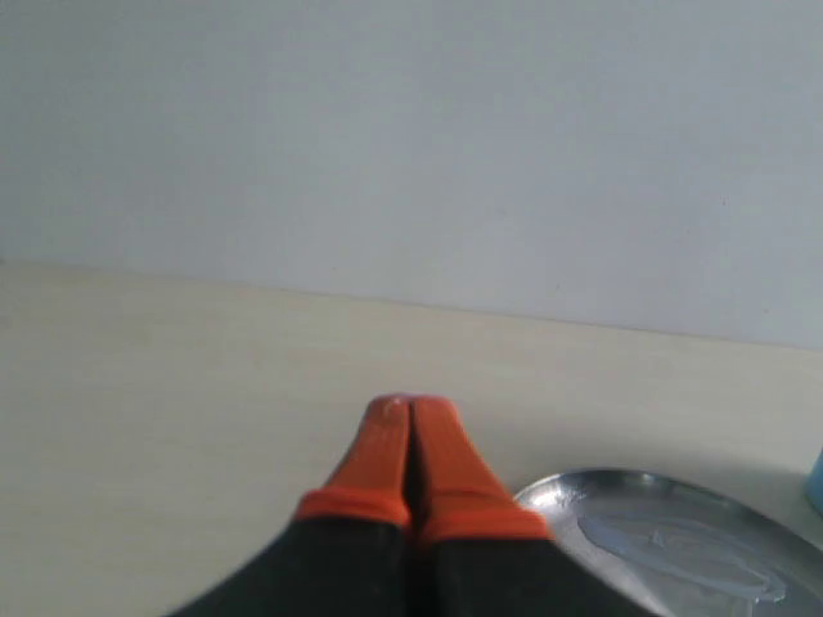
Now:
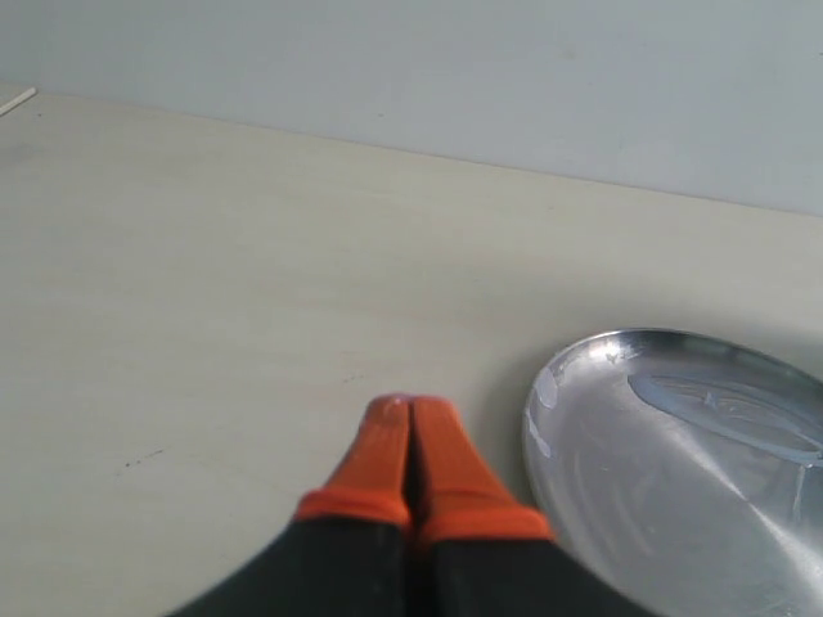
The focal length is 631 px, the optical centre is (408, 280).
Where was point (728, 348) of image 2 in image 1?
[666, 483]
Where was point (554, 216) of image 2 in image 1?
[501, 355]
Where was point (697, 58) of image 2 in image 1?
[614, 207]
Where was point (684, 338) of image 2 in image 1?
[625, 475]
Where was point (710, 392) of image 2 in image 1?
[656, 530]
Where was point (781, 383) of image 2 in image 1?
[722, 516]
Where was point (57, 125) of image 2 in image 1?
[17, 293]
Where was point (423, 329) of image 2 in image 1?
hidden
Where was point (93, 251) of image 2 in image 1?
[47, 423]
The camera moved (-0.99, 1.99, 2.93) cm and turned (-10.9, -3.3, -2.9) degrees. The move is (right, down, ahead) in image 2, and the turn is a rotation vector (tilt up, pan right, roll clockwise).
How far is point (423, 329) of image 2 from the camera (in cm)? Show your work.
Match in image 1: hidden, so can't triangulate
Depth ≈ 42.2 cm
